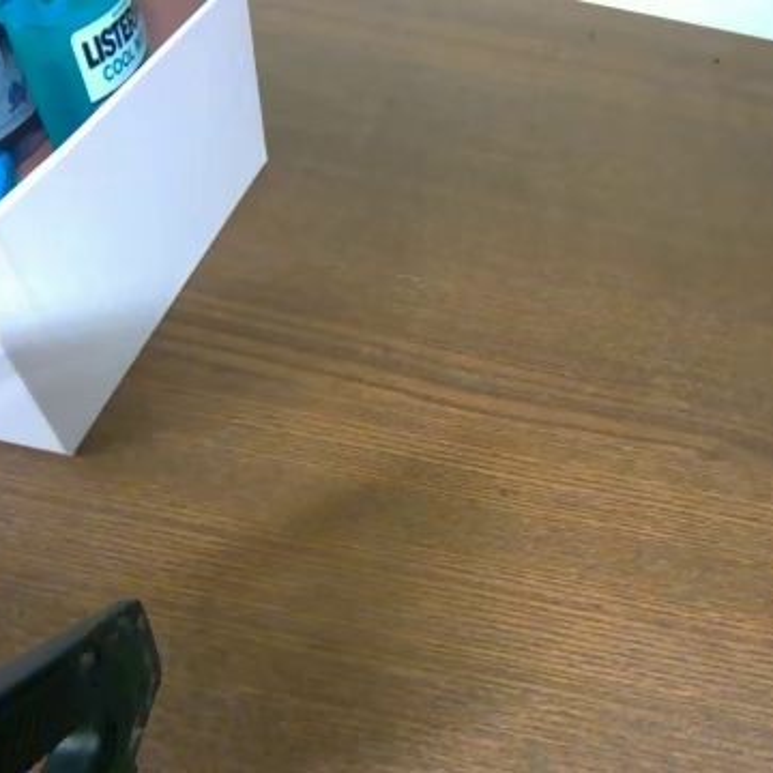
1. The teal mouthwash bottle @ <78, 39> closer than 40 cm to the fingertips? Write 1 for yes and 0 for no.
1
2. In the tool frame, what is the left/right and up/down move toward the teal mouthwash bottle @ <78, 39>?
left: 14.0 cm, up: 8.0 cm
